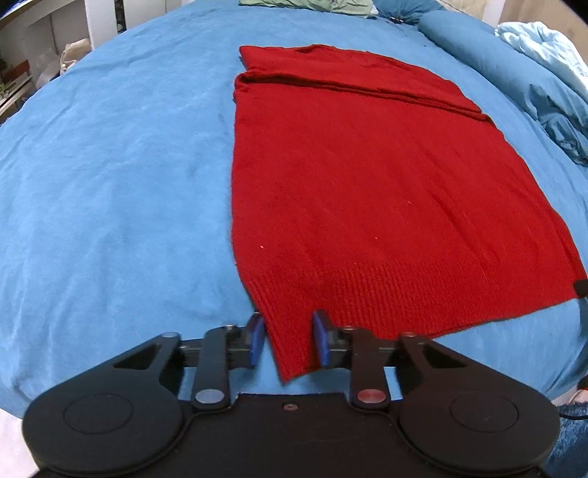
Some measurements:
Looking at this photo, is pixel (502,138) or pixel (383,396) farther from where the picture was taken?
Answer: pixel (502,138)
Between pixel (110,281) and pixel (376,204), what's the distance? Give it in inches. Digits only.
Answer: 8.4
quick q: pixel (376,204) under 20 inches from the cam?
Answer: Yes
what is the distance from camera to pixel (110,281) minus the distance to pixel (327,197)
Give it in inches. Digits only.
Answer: -2.4
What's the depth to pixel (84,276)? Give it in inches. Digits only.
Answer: 5.9
